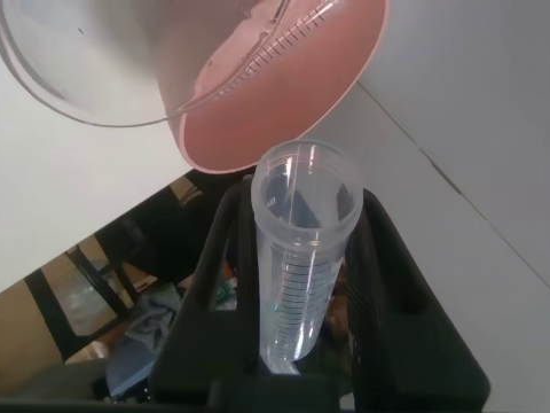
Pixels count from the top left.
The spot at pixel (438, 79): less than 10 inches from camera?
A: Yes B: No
B: No
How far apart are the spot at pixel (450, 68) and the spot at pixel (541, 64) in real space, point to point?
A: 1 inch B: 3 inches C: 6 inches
B: 3 inches
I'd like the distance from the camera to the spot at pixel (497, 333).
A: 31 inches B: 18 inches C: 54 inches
B: 18 inches
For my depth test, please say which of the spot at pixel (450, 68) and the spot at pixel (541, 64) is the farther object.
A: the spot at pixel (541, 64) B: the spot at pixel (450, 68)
B: the spot at pixel (450, 68)
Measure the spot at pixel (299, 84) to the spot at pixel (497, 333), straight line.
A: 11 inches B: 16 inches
B: 16 inches
